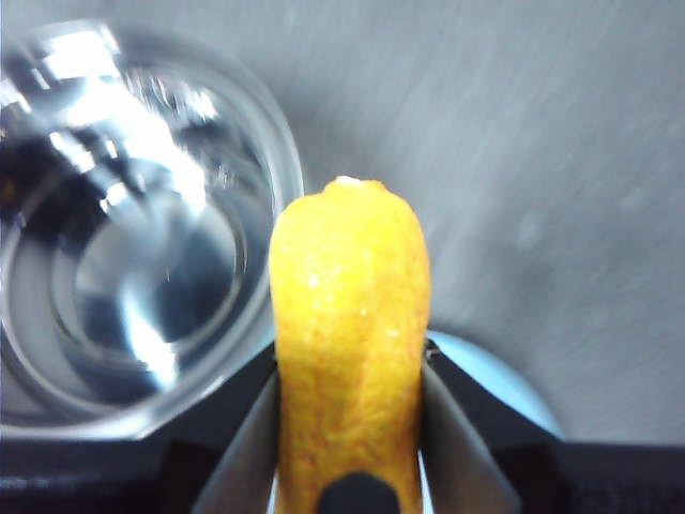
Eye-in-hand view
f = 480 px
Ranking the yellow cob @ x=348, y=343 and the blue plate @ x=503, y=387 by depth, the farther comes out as the blue plate.
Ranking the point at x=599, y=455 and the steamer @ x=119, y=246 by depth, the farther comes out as the steamer @ x=119, y=246.
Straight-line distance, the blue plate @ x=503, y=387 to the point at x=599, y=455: 11.0 inches.
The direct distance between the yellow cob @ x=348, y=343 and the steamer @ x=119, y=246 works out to 11.7 inches.
